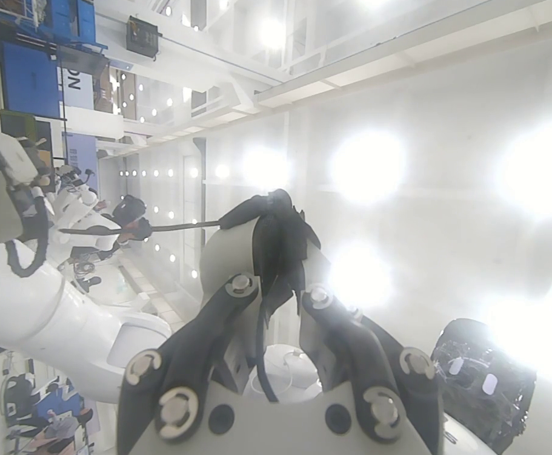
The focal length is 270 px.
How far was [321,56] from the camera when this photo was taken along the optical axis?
4.672 metres

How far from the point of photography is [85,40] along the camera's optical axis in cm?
435.6

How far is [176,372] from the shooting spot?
2.81 inches

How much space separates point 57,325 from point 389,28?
496.9 centimetres

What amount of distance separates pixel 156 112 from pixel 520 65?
21.673ft

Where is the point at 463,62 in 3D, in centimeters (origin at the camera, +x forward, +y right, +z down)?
(335.3, 240.9, -211.5)

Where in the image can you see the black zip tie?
(199, 225)

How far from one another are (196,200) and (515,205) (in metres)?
5.962

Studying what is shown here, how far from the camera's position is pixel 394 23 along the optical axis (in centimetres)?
375.9

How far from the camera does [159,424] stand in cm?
6.0

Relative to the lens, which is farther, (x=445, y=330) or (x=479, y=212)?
(x=479, y=212)

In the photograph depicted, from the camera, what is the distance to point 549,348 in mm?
3152

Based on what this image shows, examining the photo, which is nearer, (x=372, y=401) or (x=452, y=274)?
(x=372, y=401)

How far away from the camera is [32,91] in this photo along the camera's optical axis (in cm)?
455.0

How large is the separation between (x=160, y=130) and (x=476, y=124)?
617.0 centimetres

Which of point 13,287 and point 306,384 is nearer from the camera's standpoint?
point 13,287

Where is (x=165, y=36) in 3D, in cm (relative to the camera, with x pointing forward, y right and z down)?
(479.0, -191.2, -334.1)

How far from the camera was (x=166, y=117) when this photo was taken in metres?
6.498
